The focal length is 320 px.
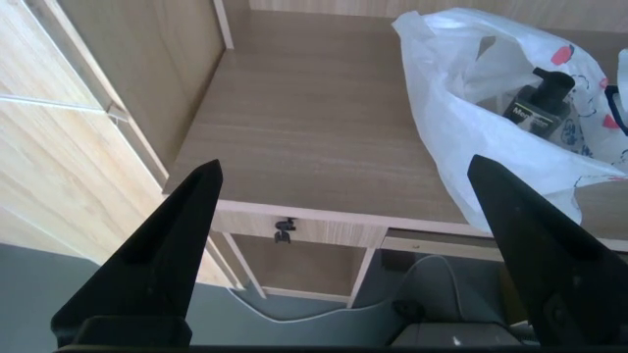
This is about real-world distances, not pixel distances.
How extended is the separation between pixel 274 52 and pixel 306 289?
2.159 ft

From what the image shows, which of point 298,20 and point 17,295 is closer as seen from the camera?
point 298,20

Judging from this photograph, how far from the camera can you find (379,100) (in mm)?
547

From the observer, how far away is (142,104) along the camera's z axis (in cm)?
42.3

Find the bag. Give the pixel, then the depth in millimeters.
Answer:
[491, 118], 308 millimeters

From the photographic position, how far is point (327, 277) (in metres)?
0.975

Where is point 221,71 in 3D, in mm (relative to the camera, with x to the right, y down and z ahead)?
(-169, -204, 584)

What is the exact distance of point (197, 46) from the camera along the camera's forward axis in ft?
1.745

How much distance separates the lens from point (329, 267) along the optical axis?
0.991 metres

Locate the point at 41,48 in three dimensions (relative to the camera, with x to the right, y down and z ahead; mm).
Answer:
(-263, -131, 310)

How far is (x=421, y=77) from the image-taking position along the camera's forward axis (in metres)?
0.351

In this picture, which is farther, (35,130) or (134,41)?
(35,130)

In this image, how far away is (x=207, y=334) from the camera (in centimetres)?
99.0

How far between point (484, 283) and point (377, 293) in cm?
36.2

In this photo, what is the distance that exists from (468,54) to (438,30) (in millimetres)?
75

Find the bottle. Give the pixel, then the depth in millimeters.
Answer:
(535, 98), 404 millimeters

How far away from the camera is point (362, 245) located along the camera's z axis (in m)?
0.557

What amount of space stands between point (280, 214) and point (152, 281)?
1.202 ft

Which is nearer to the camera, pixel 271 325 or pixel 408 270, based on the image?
pixel 271 325
